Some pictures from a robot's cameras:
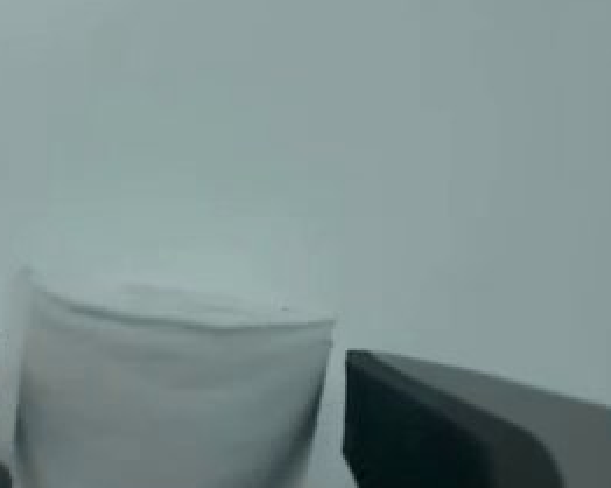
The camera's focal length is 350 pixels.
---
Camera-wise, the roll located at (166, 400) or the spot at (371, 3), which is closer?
the roll located at (166, 400)
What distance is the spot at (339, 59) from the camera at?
about 19.3 centimeters
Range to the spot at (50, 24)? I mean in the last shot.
about 22.4 centimeters
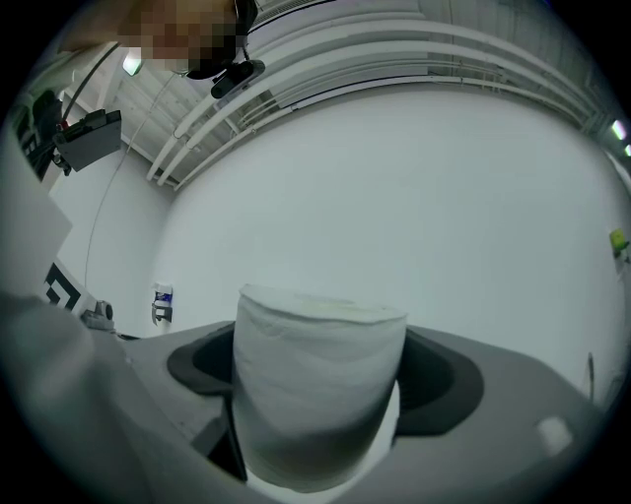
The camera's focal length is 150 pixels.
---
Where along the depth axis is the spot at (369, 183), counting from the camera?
about 46.8 centimeters
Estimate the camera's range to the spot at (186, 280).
about 71.8 centimeters
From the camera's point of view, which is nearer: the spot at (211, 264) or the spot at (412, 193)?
the spot at (412, 193)
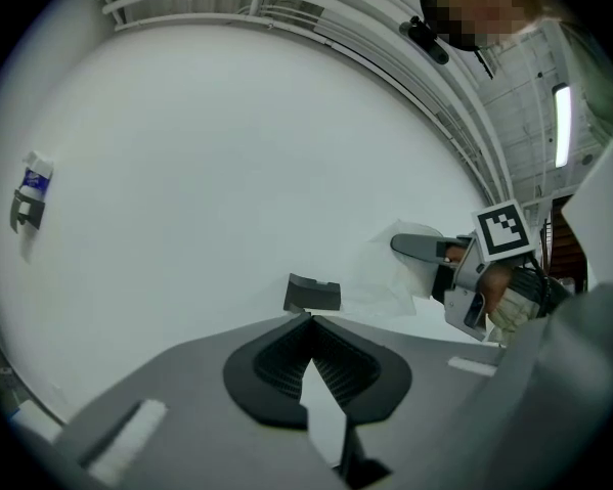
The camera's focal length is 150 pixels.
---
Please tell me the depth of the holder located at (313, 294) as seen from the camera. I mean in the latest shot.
about 38.9 centimeters
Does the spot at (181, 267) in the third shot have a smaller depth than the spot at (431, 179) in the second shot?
yes
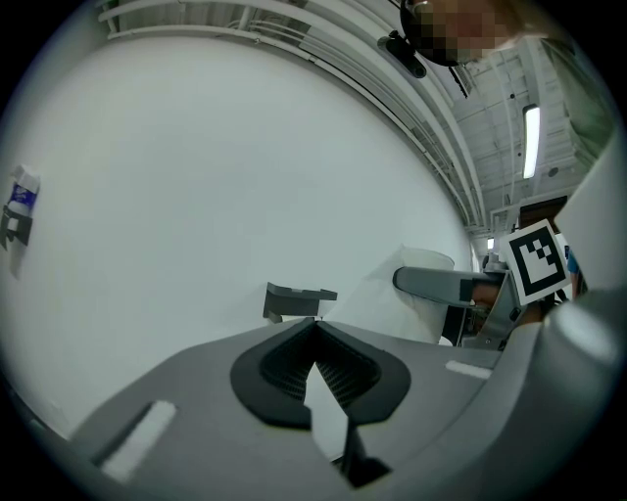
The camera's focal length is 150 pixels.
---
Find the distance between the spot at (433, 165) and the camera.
about 124.6 centimeters
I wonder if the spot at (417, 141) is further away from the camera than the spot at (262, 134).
yes
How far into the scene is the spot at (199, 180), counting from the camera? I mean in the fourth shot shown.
about 32.5 centimeters
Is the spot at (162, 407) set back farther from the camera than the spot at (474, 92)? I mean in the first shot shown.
no
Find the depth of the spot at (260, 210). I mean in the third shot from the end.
about 63.8 centimeters
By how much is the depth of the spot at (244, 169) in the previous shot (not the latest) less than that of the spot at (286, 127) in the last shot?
9.8 centimeters
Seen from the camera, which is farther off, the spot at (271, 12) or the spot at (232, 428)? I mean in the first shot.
the spot at (271, 12)
